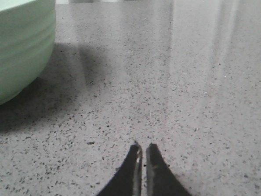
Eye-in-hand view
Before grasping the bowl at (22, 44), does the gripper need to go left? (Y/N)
Y
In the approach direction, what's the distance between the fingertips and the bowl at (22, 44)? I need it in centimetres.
7.7
